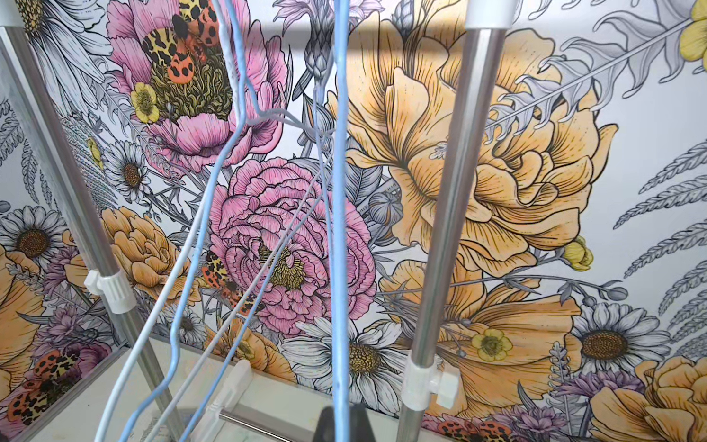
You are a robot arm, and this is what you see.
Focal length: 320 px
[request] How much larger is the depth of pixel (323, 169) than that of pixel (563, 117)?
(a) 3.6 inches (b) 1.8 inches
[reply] a
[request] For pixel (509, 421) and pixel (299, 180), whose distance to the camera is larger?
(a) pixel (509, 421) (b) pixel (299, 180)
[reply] a
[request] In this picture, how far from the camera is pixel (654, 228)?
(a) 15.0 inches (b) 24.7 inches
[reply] a
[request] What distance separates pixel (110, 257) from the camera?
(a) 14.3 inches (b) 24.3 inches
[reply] a
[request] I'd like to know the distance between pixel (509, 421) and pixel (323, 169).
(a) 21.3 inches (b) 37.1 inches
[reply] a
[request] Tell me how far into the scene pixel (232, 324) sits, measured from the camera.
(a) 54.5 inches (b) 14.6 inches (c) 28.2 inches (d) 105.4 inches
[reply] c
